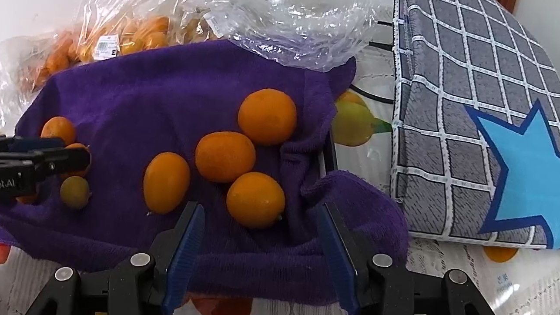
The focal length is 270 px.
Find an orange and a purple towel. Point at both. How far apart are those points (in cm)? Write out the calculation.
Orange: at (269, 112), depth: about 18.0 cm
Purple towel: at (141, 105), depth: about 25.0 cm
Gap in the image plane: about 12.8 cm
Depth gap = 25.0 - 18.0 = 7.0 cm
Straight-line distance = sqrt(gap in the image plane^2 + depth gap^2) = sqrt(12.8^2 + 7.0^2) = 14.6 cm
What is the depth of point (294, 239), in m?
0.145
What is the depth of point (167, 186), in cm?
16.1
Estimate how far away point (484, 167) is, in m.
0.145
